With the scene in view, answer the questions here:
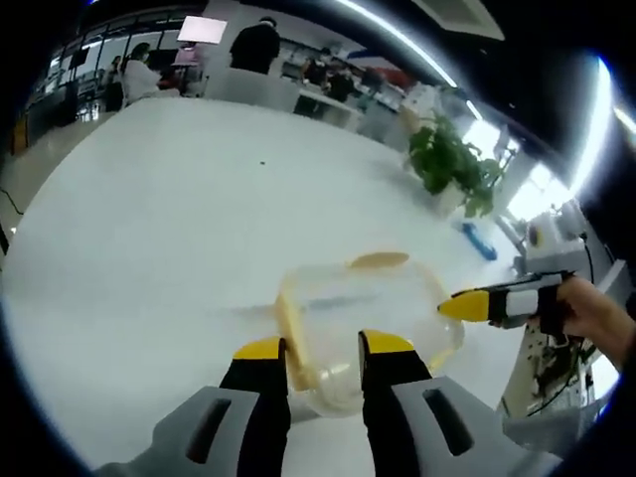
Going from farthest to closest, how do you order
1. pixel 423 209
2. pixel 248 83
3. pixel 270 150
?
pixel 248 83 → pixel 423 209 → pixel 270 150

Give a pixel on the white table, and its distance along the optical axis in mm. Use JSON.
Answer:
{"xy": [149, 219], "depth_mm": 191}

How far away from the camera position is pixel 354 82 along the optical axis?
134.19 inches

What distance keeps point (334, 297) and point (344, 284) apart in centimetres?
2.6

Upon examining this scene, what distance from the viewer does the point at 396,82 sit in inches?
145.31

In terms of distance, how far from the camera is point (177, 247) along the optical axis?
7.39 inches

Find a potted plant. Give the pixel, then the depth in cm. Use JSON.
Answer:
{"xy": [452, 164], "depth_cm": 51.2}

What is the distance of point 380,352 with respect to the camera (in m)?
0.083

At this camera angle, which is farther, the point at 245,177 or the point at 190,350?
the point at 245,177

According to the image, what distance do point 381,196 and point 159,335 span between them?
0.510m

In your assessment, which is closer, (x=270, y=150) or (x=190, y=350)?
(x=190, y=350)

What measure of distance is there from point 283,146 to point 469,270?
0.572m

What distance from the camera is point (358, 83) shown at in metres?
3.442

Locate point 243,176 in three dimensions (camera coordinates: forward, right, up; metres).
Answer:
(0.331, -0.136, 0.107)

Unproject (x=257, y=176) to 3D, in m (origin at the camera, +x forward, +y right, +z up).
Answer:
(0.346, -0.116, 0.110)

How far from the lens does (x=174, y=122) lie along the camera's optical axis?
39.5cm

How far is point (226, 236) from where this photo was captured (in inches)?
9.01

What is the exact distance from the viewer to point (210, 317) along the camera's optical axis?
15.7 centimetres

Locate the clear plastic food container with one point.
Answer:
[368, 308]

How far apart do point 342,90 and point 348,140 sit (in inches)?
136.30
